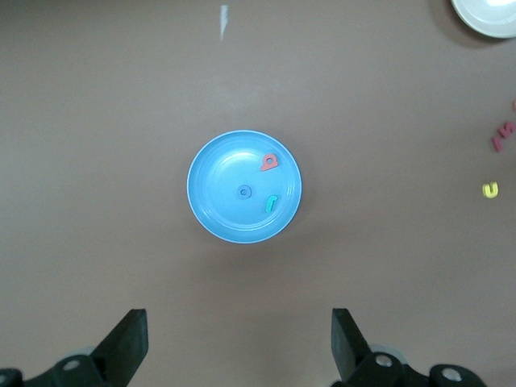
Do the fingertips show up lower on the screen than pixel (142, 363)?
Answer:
Nope.
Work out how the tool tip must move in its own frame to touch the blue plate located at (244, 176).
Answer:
0.7 in left, 2.5 in up, 15.7 in forward.
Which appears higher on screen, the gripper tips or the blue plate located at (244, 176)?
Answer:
The blue plate located at (244, 176).
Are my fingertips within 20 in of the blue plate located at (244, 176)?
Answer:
Yep.
